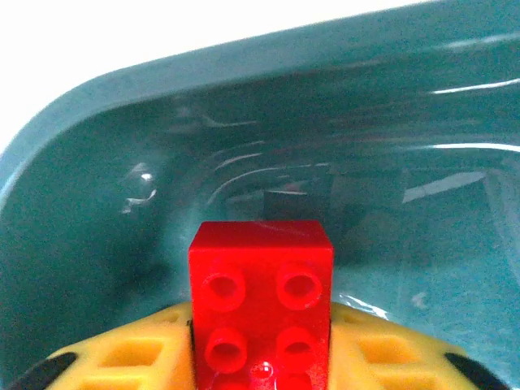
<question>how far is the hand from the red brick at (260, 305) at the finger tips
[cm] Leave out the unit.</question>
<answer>2.2</answer>
